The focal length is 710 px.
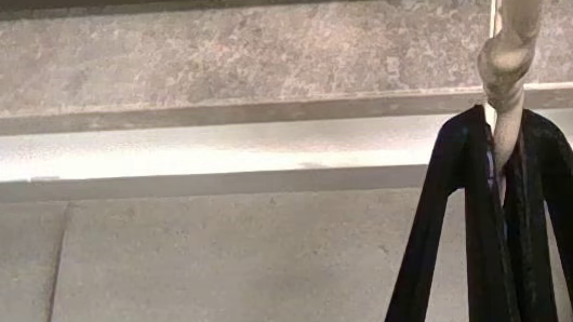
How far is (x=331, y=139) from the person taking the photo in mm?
748

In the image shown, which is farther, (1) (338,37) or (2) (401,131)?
(2) (401,131)

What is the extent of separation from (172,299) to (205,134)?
23.4cm

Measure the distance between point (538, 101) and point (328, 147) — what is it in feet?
0.864

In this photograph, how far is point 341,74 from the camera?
589 mm

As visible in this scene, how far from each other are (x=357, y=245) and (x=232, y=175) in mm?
163

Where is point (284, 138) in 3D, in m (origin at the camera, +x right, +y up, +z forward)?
(0.000, 0.023, 0.745)

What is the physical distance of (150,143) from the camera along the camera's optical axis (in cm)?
76.3

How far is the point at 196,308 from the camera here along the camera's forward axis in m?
0.847

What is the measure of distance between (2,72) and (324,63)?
0.919ft

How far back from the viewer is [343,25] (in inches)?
23.67

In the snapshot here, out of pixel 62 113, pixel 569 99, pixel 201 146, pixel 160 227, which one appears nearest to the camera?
pixel 569 99

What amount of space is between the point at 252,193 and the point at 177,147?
12.7 centimetres

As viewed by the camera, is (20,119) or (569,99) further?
(20,119)

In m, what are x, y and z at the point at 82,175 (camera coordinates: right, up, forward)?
(-0.226, -0.017, 0.861)

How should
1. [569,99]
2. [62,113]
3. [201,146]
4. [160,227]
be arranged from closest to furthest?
[569,99] → [62,113] → [201,146] → [160,227]

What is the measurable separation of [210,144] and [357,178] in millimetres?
170

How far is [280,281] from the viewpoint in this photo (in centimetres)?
83.1

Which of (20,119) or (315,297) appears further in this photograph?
(315,297)

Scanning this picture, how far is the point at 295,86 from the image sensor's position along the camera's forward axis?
23.43 inches

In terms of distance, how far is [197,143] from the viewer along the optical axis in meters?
0.758

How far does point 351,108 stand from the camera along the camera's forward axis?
0.595 m

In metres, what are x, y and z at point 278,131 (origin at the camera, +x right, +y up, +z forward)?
(-0.007, 0.030, 0.720)
